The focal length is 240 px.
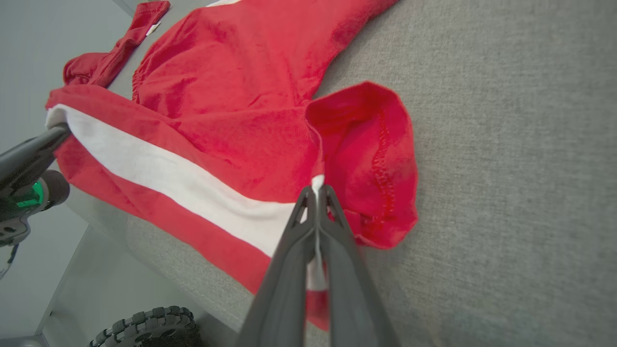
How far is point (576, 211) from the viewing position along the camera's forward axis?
8.2cm

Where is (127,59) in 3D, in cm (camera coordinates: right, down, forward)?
(-31.7, -19.8, 40.0)

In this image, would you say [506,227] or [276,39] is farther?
[276,39]

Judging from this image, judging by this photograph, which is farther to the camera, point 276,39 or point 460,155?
point 276,39

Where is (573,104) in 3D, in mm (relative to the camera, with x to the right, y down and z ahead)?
(108, -28, 92)

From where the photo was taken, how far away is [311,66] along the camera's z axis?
147 millimetres

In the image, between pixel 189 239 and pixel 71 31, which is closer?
pixel 189 239

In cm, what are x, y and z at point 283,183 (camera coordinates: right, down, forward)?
(-1.5, 0.6, 13.5)

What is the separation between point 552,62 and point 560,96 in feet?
0.06

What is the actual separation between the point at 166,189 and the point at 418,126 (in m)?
0.17

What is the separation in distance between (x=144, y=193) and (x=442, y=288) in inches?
7.72

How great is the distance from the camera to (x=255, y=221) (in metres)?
0.14

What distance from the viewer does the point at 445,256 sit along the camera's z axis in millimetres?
100

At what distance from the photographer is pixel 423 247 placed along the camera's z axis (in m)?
0.10

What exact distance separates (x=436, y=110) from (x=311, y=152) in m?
0.07

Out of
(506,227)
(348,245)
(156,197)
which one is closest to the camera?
(348,245)

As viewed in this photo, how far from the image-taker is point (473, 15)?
12.7 centimetres

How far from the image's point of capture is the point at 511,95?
104mm

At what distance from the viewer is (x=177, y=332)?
343mm

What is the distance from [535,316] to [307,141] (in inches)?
4.72

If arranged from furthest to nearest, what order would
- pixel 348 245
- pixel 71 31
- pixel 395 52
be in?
pixel 71 31 → pixel 395 52 → pixel 348 245

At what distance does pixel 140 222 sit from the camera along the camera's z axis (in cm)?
24.0

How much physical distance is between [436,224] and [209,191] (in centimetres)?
13.0
